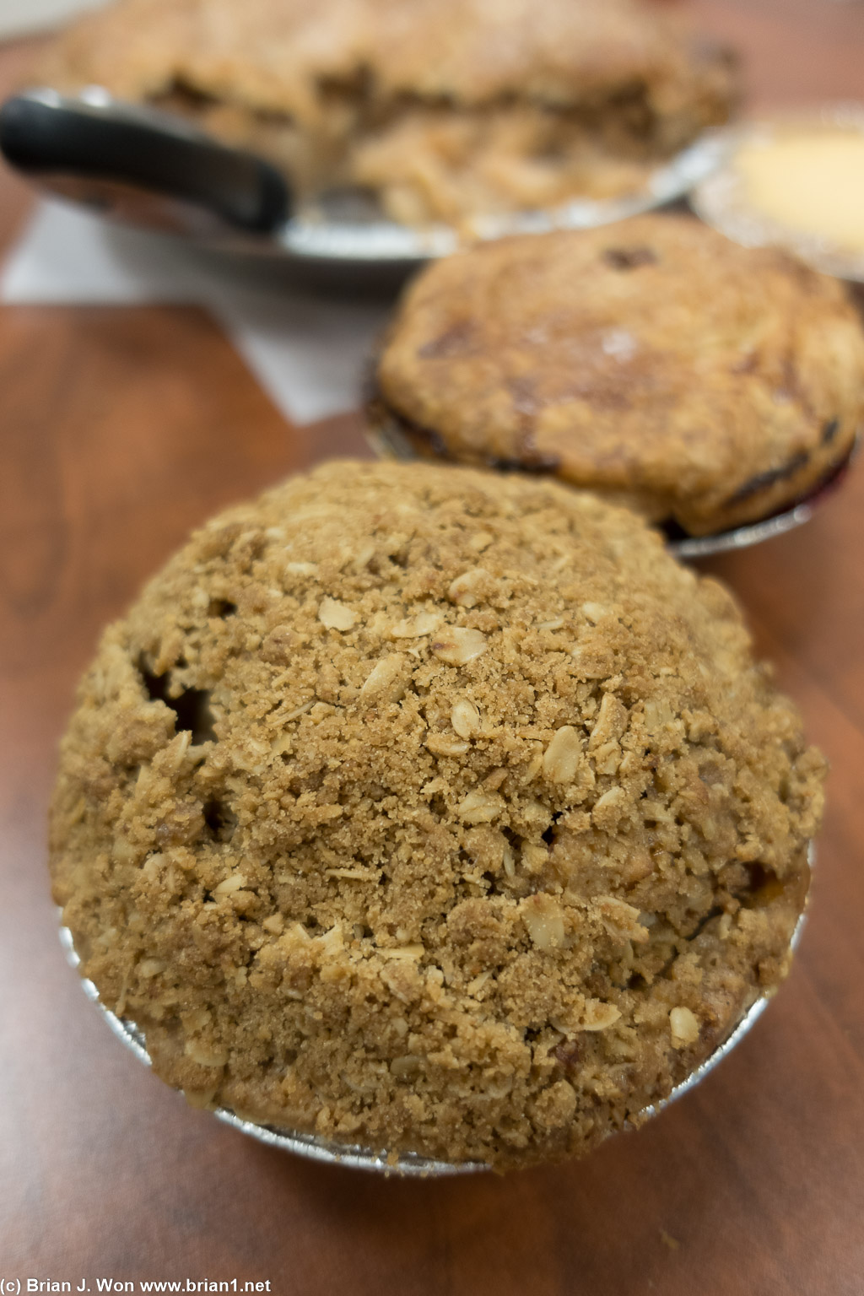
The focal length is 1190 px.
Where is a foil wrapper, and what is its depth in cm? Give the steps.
Position in the image: (402, 1158)
Edge pixels: (148, 1066), (749, 1029)
Span in pixels = √((749 − 148)² + (1066 − 1029)²) = 602 px
Real span ≈ 9.8 cm
Depth = focal length × real span ÷ span in pixels = 1190 × 9.8 ÷ 602 = 19.4 cm
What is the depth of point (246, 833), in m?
0.197
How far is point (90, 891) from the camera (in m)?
0.208
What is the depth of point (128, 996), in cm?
19.8
